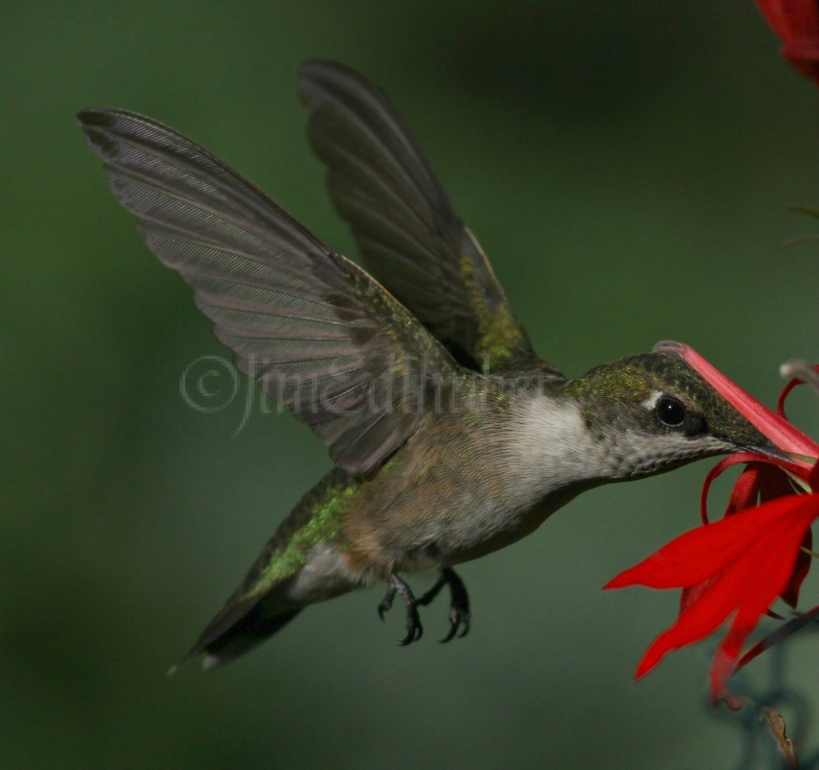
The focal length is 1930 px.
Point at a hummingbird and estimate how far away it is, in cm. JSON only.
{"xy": [391, 364], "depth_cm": 17.4}
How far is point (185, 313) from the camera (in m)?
0.259
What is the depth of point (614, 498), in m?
0.247
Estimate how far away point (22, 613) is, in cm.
24.1
